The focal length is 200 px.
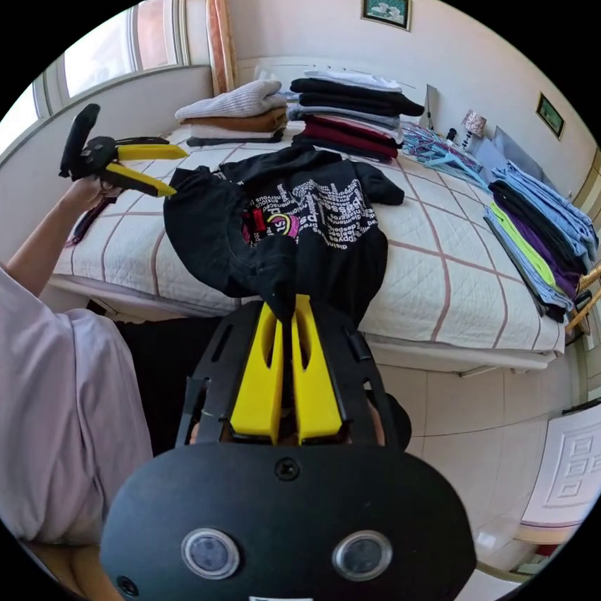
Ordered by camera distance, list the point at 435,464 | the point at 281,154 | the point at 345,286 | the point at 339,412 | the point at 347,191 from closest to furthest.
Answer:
the point at 339,412 < the point at 345,286 < the point at 347,191 < the point at 281,154 < the point at 435,464

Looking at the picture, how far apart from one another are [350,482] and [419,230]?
0.431 m

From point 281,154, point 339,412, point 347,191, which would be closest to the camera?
point 339,412

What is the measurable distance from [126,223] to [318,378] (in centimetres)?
52.9

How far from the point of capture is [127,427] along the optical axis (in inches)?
5.68

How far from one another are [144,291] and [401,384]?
92.5 centimetres

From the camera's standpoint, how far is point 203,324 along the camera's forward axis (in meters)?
0.278

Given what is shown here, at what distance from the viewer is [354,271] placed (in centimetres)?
28.0

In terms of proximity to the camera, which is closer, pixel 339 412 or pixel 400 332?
pixel 339 412

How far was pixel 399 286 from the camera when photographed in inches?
11.59

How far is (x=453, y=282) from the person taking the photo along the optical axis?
0.301 metres

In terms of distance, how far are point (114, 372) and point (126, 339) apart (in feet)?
0.228

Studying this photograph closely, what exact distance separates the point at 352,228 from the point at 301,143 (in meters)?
0.459

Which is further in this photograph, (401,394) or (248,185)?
(401,394)

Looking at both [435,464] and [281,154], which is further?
[435,464]

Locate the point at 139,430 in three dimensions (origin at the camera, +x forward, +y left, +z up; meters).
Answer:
(0.158, 0.196, -0.153)

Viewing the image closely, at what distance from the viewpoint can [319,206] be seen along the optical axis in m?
0.303

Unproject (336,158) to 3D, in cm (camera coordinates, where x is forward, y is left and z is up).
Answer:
(42.9, -9.2, 35.5)

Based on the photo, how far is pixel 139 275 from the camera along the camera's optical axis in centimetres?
31.7

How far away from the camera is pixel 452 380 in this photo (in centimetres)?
73.6

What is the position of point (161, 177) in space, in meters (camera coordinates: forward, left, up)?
(0.448, 0.408, 0.385)

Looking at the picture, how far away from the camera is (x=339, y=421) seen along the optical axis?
5.8cm

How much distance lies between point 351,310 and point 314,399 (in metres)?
0.212
